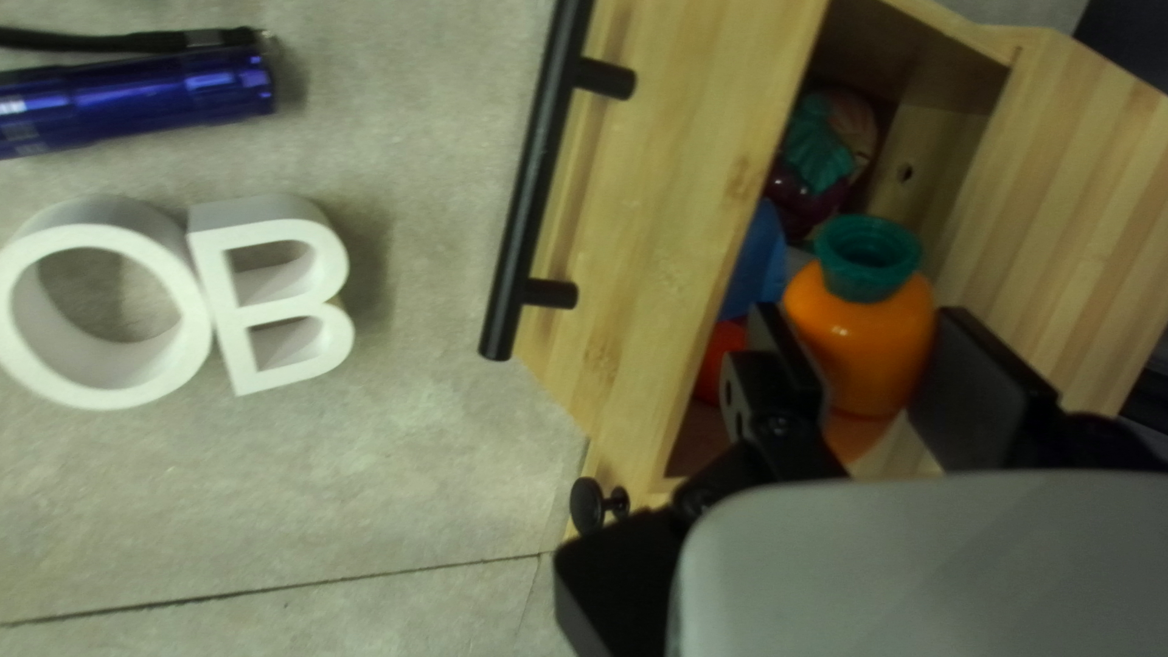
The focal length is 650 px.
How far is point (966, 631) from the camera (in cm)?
6.4
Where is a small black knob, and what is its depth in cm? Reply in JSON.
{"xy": [590, 505], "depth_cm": 33.4}
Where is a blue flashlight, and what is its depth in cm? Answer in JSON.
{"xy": [70, 106], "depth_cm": 20.2}
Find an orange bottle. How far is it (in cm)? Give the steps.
Position in the image: (858, 300)
Edges: (834, 219), (895, 416)
Size in the image = √((895 − 834)² + (416 − 219)²) = 206 px
Real size ≈ 4.8 cm
Distance from the camera = focal length × real size / size in the image = 650 × 4.8 / 206 = 15.1 cm
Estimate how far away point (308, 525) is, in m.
0.323
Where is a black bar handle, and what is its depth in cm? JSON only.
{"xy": [569, 72], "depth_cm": 20.6}
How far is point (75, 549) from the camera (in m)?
0.276
